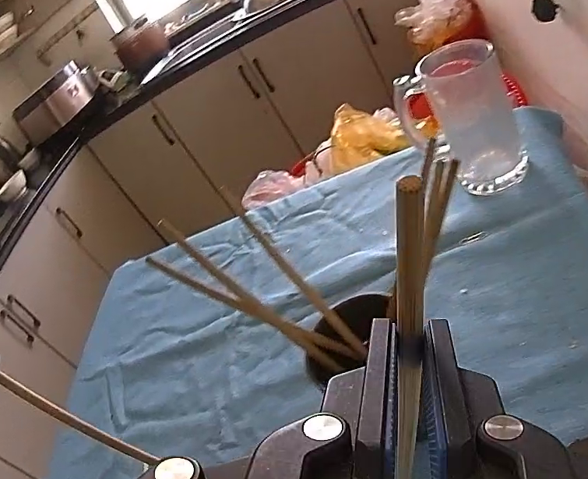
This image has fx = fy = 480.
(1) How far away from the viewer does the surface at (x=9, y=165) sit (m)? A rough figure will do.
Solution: about 1.75 m
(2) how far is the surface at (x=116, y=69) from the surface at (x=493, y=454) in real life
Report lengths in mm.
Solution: about 2276 mm
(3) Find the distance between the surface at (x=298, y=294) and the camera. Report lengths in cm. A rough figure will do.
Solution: about 52 cm
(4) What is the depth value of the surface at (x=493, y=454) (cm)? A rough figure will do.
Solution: about 7 cm
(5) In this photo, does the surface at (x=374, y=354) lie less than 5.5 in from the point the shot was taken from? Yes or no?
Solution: yes
